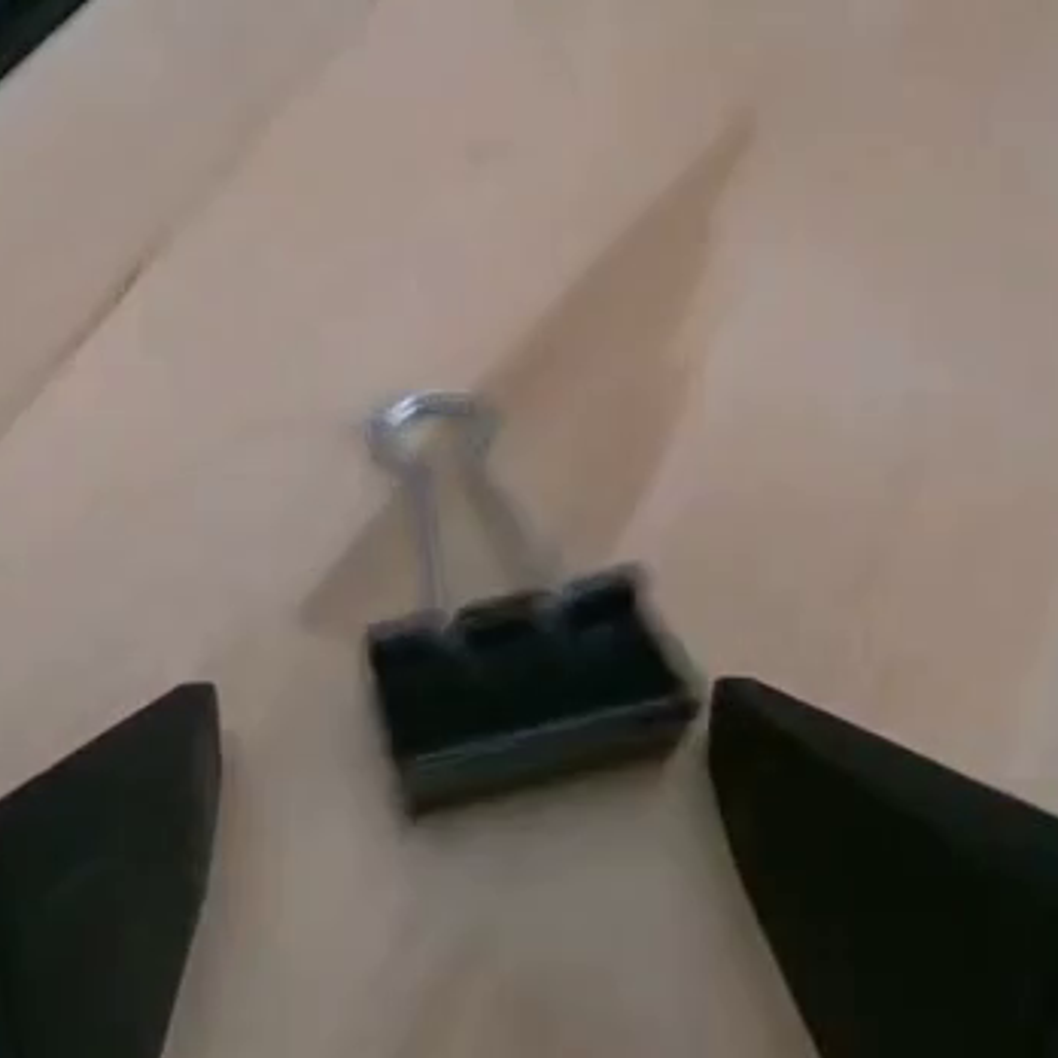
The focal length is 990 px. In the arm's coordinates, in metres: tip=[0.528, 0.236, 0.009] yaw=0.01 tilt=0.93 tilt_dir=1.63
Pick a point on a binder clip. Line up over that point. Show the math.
Binder clip: pixel (527, 691)
Spot straight below the gripper: (481, 717)
Gap right in the image: about 0.004 m
Gap up in the image: about 0.000 m
Image right, in the arm's axes = (cos(yaw), sin(yaw)) = (cos(0.01), sin(0.01)) = (1.000, 0.010)
Image up, in the arm's axes = (-sin(yaw), cos(yaw)) = (-0.010, 1.000)
Move = gap right * image right + gap up * image up = 0.004 * (1.000, 0.010) + 0.000 * (-0.010, 1.000) = (0.004, 0.000) m
New position = tip + move = (0.528, 0.236) + (0.004, 0.000) = (0.532, 0.236) m
Length of the move = sqrt(0.004^2 + 0.000^2) = 0.004 m
Lined up to begin with (within 0.02 m)? 0.004 < 0.02, so yes
